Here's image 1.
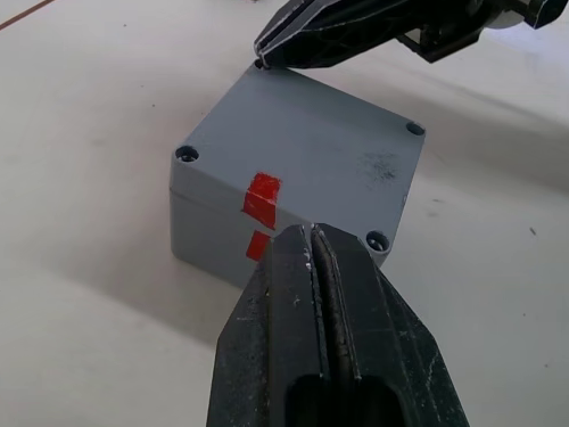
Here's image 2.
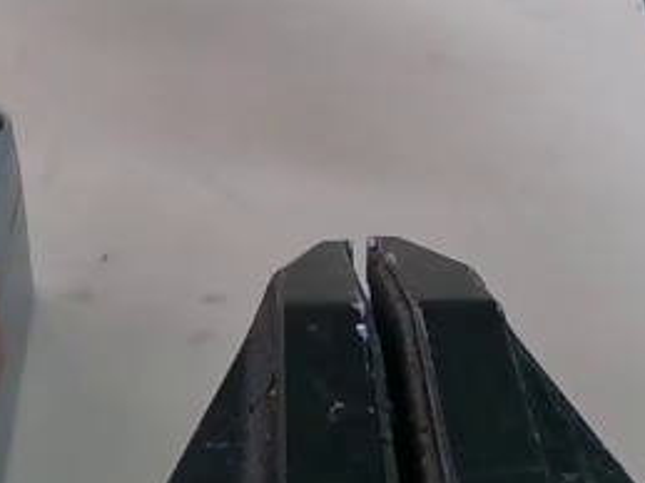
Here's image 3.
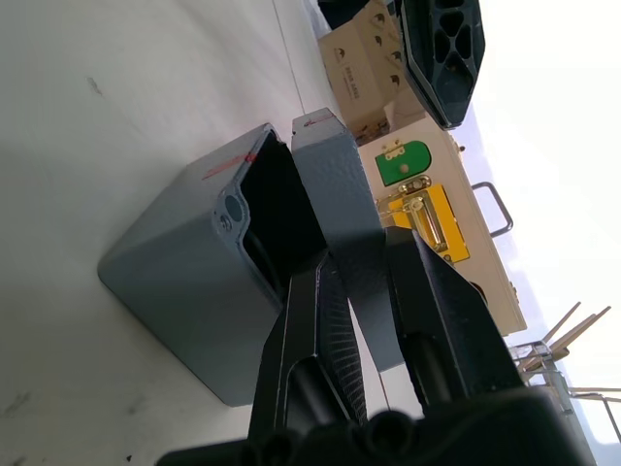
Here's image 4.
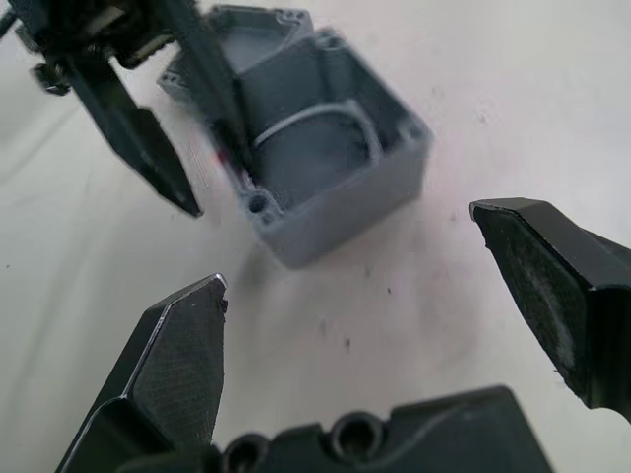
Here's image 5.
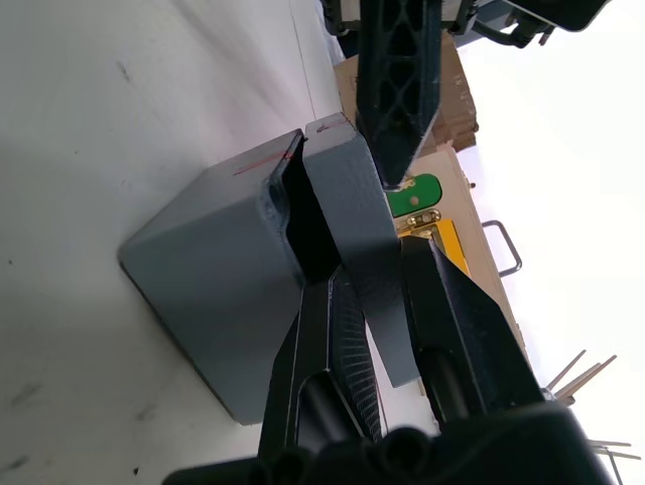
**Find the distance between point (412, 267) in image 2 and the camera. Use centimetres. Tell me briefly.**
About 8.3 cm.

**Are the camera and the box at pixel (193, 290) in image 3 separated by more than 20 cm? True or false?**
false

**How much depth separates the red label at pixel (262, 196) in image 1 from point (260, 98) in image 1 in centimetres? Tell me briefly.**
2.9 cm, approximately.

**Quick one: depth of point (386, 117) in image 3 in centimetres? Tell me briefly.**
Roughly 55.7 cm.

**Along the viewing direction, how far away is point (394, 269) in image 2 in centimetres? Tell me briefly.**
8.2 cm or so.

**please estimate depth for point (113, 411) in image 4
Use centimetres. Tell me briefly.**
Maybe 6.2 cm.

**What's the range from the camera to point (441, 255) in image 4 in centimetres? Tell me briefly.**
It's roughly 15.3 cm from the lens.

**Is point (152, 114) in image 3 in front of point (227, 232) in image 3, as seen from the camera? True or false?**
false

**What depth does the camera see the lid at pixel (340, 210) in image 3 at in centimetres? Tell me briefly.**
9.1 cm, roughly.

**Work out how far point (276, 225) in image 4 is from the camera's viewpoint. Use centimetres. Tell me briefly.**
Estimated at 12.6 cm.

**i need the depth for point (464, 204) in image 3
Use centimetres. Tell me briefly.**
About 46.5 cm.

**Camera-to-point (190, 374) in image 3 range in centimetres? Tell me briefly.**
That's 11.8 cm.

